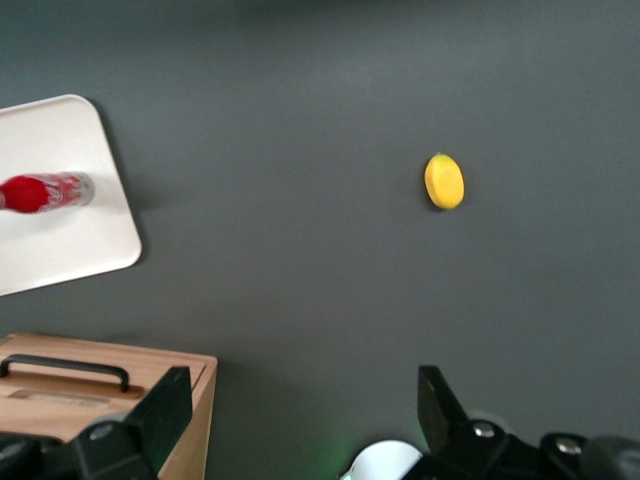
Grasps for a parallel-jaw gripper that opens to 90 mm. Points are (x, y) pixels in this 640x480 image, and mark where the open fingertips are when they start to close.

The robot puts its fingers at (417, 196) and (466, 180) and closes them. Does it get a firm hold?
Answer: Yes

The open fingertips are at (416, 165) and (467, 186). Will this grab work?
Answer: Yes

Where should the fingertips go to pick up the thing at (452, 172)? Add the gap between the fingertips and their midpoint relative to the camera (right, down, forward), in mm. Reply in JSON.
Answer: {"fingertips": [[414, 188], [466, 185]], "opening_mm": 84, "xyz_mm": [181, -84, 600]}

